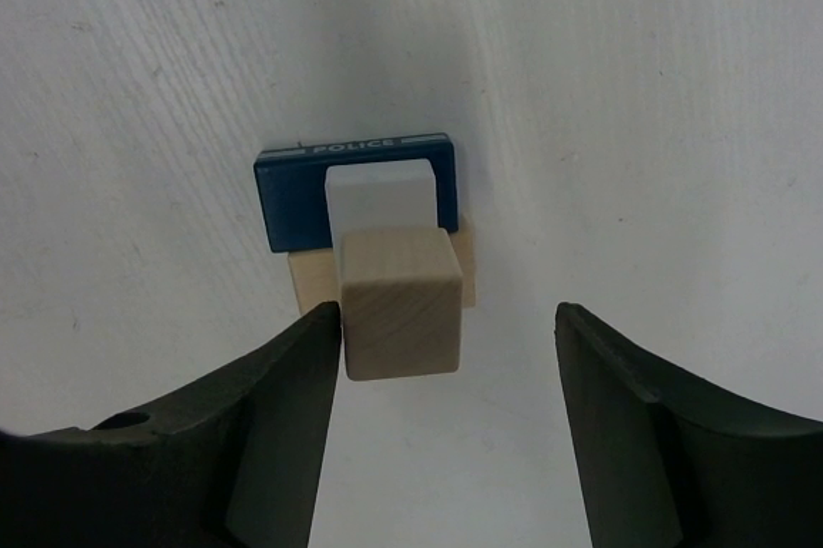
What's the lateral misalignment of the tan cube near column 400, row 289 relative to the jaws?
Answer: 1.2 cm left
What's the lateral misalignment of the small blue block near column 291, row 175 relative to the jaws?
Answer: 4.7 cm left
Would the gripper still be short of the small blue block near column 291, row 175 after advancing 2 cm in the direction it points? Reply YES or NO.
Answer: YES
